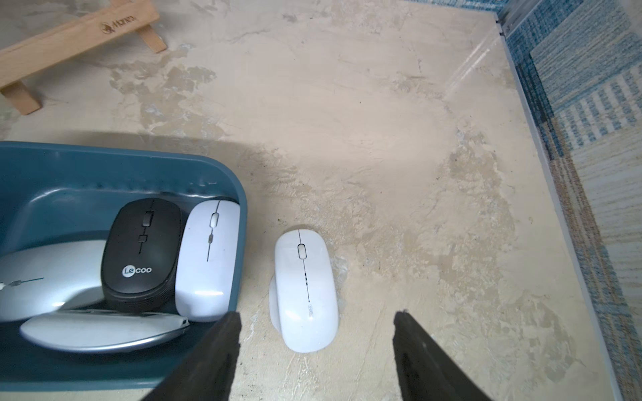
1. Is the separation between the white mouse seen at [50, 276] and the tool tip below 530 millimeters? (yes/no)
Yes.
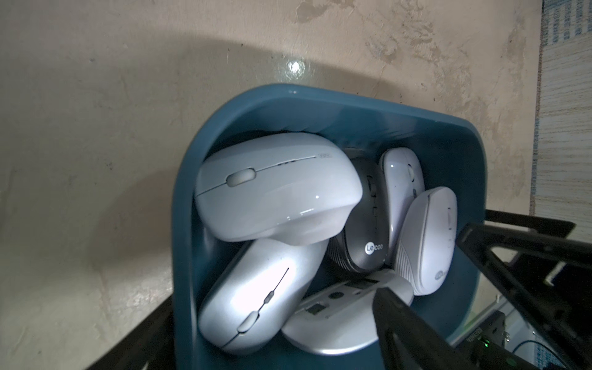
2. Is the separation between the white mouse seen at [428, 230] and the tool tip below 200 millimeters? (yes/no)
Yes.
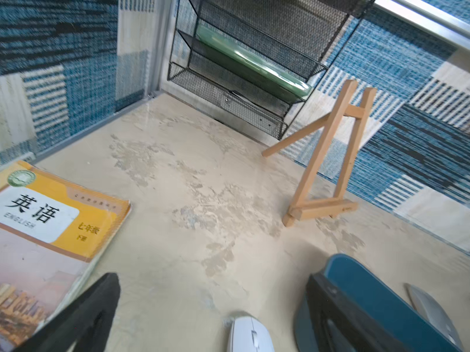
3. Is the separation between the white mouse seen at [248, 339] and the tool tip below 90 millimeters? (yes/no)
No.
